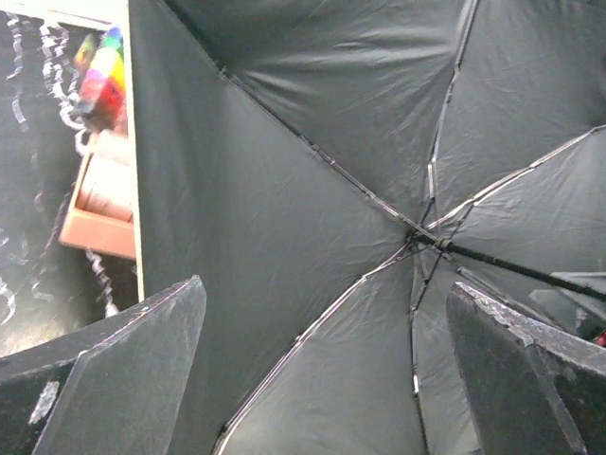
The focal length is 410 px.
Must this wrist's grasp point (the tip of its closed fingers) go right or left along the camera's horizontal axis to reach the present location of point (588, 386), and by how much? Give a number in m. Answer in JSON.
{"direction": "right", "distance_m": 0.039}

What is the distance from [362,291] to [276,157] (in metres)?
0.226

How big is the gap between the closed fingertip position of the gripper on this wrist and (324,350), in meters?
0.380

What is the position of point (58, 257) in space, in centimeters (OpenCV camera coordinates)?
(-24.1, 3.0, 41.7)

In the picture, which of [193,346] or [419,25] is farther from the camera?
[419,25]

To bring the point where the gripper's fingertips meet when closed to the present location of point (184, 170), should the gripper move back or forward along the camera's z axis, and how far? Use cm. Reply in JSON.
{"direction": "forward", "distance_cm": 16.3}

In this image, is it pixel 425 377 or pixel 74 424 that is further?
pixel 425 377

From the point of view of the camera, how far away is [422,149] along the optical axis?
0.536 meters

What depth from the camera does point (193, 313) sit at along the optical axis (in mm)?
139

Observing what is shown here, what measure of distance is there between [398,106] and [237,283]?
10.75 inches

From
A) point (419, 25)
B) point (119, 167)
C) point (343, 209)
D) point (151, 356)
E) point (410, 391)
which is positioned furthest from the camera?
point (410, 391)

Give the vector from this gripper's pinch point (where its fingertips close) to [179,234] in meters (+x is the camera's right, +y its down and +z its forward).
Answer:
(-0.100, -0.014, 0.166)

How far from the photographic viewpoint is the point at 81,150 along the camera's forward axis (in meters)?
0.460

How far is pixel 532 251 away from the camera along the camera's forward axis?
2.097ft

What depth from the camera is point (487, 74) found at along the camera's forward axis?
1.727 ft

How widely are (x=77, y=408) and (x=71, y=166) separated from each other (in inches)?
17.25

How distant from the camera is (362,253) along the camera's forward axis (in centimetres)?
52.9

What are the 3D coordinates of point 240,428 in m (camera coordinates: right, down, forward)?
(-0.065, 0.212, 0.430)

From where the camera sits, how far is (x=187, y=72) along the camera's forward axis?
12.09 inches

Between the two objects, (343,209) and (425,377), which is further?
(425,377)

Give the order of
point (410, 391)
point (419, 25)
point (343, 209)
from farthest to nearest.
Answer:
point (410, 391)
point (343, 209)
point (419, 25)

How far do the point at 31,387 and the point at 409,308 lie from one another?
1.879ft

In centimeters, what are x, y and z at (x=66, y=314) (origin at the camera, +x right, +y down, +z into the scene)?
(-22.7, 8.4, 40.5)

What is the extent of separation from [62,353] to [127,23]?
22.2 cm

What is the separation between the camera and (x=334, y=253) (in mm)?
497

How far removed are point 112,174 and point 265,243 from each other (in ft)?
0.496

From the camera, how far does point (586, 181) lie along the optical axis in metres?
0.633
